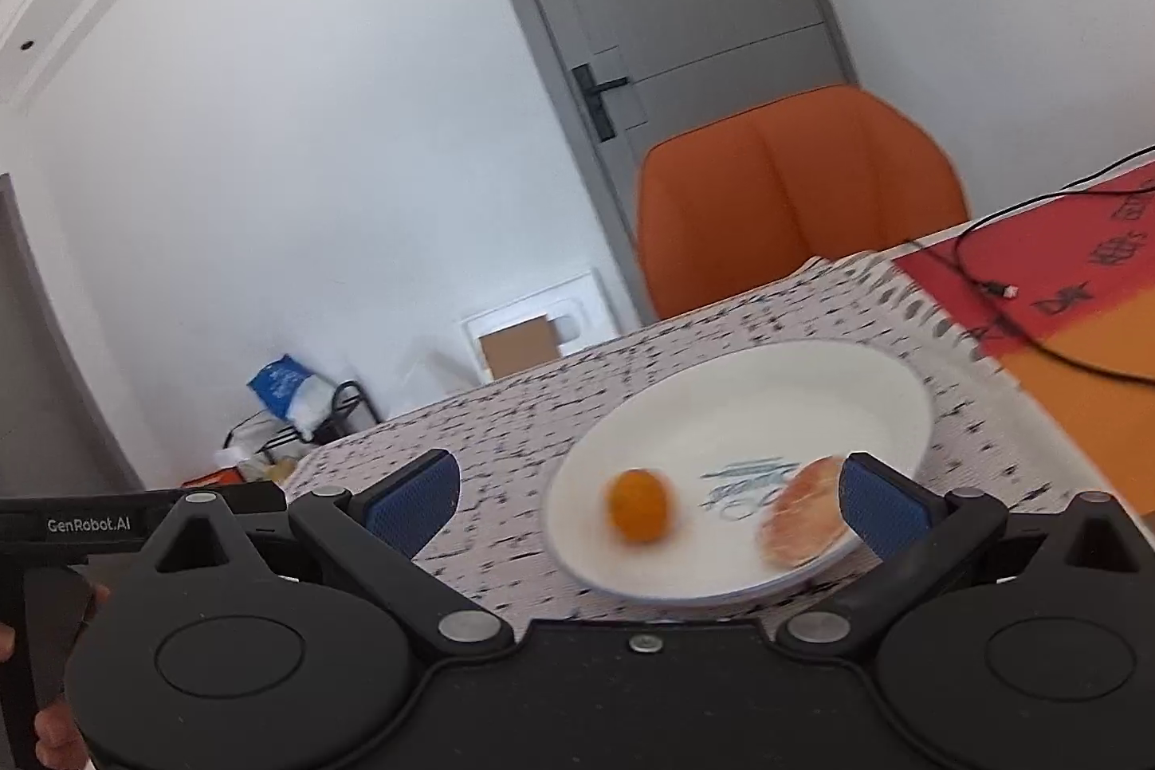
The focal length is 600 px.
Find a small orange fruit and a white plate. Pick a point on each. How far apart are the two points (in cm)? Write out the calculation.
Small orange fruit: pixel (639, 504), depth ≈ 28.9 cm
White plate: pixel (789, 393), depth ≈ 35.2 cm
Difference in the image plane ≈ 10.2 cm
Depth difference = 35.2 - 28.9 = 6.3 cm
Total distance = √(difference in the image plane² + depth difference²) = √(10.2² + 6.3²) = 12.0 cm
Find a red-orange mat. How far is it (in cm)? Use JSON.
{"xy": [1124, 345], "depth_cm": 27.8}
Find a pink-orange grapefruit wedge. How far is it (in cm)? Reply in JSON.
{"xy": [805, 524], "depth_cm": 24.5}
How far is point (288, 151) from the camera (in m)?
1.674
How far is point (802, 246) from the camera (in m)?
0.840
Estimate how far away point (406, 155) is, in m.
1.699
